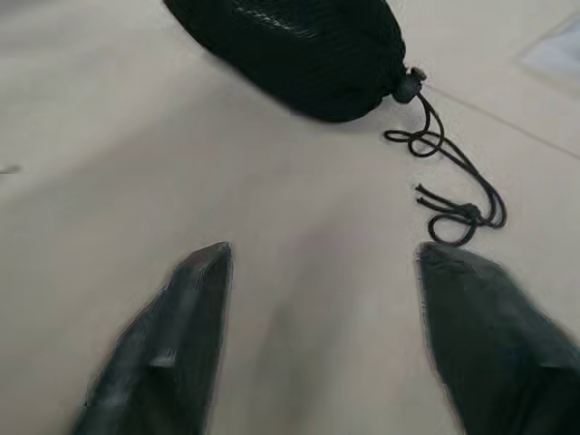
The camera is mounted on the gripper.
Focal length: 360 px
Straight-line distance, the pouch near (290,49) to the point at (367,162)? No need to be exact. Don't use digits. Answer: Seven centimetres.
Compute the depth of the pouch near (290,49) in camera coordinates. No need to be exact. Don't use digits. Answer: Nineteen centimetres.
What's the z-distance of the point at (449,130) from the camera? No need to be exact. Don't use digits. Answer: Twenty-two centimetres.
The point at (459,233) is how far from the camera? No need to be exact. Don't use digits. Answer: Eighteen centimetres.
